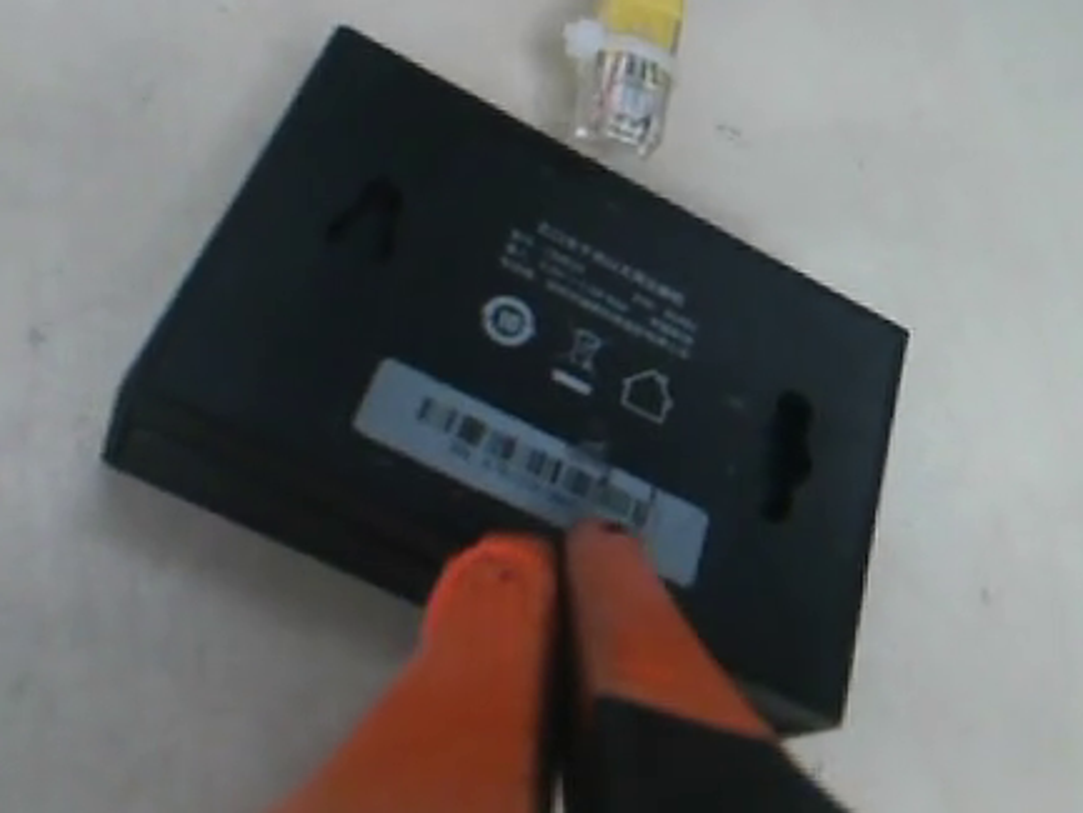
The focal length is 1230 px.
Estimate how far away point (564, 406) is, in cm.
12.9
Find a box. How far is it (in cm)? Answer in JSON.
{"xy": [511, 291], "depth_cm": 13.3}
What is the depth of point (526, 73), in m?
0.179
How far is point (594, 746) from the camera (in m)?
0.085
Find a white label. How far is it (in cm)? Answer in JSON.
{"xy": [536, 464], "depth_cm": 12.5}
